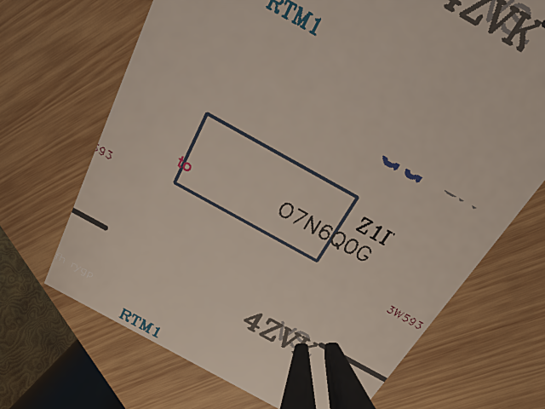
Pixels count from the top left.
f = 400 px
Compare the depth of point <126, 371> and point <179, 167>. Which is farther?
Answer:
Point <126, 371>.
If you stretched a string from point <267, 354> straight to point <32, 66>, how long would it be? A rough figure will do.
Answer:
209 millimeters.
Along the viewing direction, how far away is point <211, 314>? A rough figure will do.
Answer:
242 millimeters.
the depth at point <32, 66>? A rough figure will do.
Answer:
213 millimeters.
